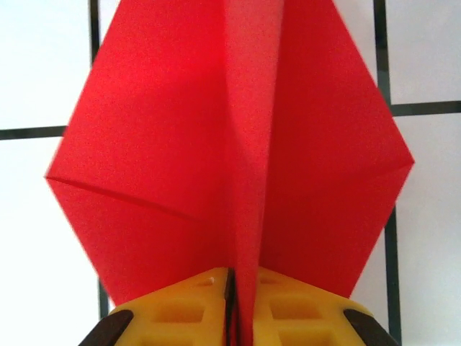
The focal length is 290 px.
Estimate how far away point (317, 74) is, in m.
0.093
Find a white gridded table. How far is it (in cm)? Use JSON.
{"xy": [43, 64], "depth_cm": 10.7}
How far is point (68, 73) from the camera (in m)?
0.106
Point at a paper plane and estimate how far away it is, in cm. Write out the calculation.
Location: (318, 145)
Opposite edges: (82, 92), (385, 220)
Size in pixels = sqrt((385 - 82)^2 + (220 - 92)^2) = 329 px
Real size ≈ 11.1 cm
Distance = focal length * real size / size in pixels = 290 * 11.1 / 329 = 9.8 cm
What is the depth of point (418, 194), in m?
0.092
